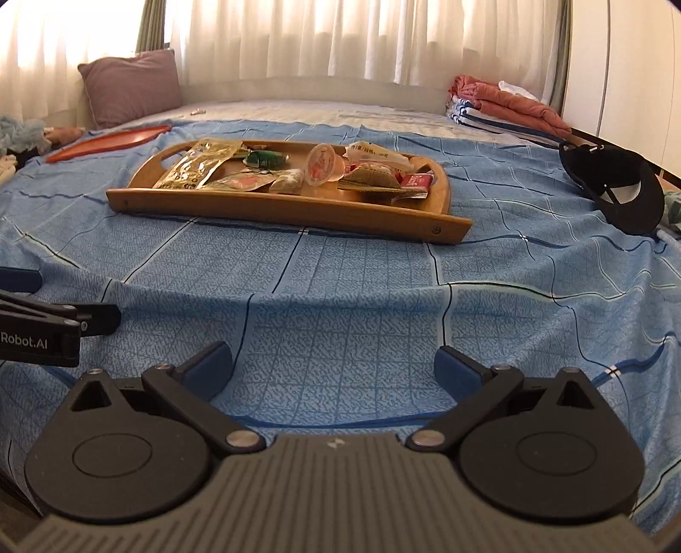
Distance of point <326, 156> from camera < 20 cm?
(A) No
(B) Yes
A
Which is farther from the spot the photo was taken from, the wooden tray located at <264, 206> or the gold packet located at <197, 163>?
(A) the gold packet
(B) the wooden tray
A
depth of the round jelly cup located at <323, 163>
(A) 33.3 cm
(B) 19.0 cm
A
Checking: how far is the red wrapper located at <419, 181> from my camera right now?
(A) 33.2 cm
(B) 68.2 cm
A
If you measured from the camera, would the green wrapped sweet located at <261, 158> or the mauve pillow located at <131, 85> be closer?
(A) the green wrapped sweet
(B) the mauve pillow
A
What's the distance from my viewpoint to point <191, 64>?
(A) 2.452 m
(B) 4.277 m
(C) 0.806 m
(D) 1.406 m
D
